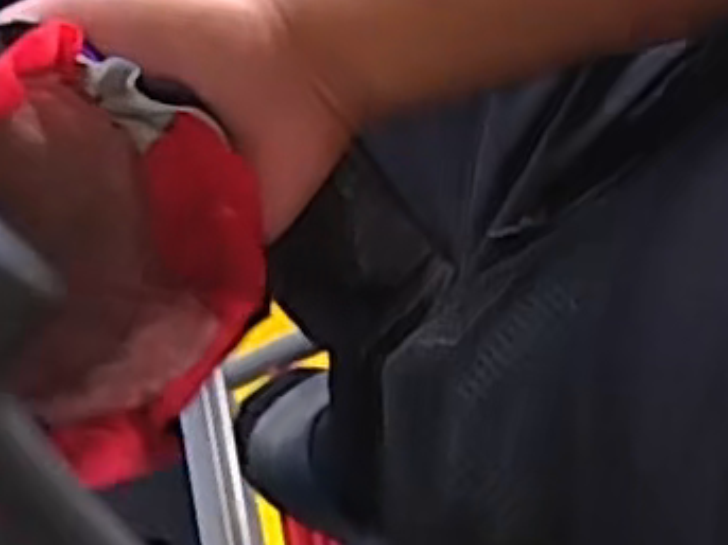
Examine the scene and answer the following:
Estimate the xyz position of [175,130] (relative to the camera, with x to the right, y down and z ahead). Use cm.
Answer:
(-5.8, -4.3, 41.8)

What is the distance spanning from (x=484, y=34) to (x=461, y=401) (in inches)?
4.54

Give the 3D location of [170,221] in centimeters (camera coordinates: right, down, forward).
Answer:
(-6.0, -1.6, 42.6)

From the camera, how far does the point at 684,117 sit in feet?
1.484

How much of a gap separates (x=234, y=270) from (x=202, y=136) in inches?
1.72

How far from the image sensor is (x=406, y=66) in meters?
0.436

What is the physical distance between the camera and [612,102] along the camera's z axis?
488 millimetres

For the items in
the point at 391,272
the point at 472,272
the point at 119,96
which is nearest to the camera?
the point at 119,96

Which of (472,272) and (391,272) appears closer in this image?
(472,272)

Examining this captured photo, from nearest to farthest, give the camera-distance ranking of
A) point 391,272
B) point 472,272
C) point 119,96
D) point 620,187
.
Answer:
point 119,96 → point 620,187 → point 472,272 → point 391,272

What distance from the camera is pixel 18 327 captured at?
0.363m

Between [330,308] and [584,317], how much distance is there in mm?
379

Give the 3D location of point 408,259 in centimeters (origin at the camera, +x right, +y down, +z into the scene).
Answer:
(2.4, -0.7, 74.6)

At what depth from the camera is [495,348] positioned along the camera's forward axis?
441mm

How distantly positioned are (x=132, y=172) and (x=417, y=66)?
9.5 centimetres

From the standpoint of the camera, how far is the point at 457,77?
1.435 feet

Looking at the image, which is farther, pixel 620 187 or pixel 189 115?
pixel 620 187

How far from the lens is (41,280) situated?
36.7 centimetres

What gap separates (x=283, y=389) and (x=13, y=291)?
66.8 centimetres

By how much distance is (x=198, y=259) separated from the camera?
431 mm

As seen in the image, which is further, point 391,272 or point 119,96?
point 391,272

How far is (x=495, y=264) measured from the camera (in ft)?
1.643
